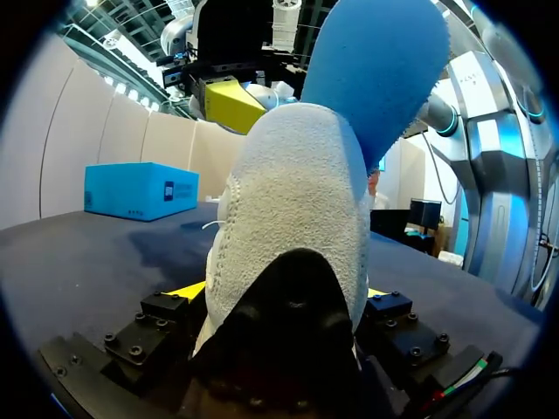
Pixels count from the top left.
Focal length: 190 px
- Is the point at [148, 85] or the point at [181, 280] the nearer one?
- The point at [181, 280].
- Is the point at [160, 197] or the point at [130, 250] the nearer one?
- The point at [130, 250].
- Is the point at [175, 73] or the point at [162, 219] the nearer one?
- The point at [175, 73].
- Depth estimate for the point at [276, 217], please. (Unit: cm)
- 6.1 cm.
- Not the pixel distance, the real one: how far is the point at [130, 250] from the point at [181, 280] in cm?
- 11.7 cm.
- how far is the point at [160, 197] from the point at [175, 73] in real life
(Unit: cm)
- 38.5 cm.
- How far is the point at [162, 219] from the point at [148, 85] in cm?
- 583.6 cm.
